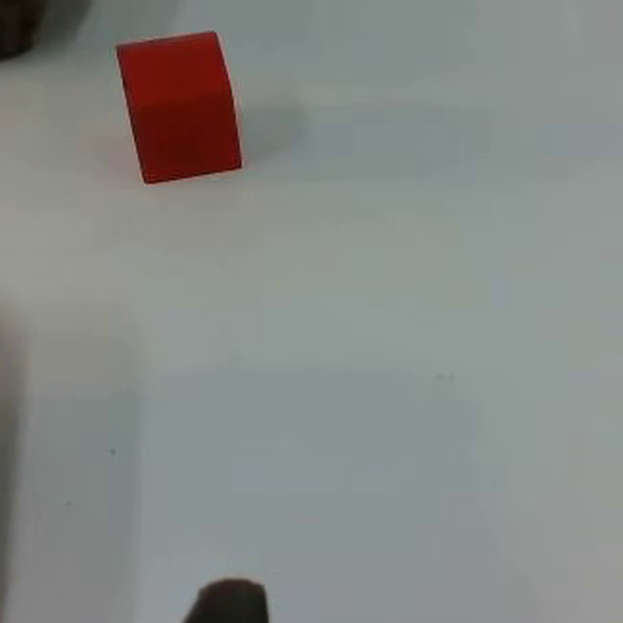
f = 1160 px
### How far should the jaws open to grab the red cube? Don't use digits.
five centimetres

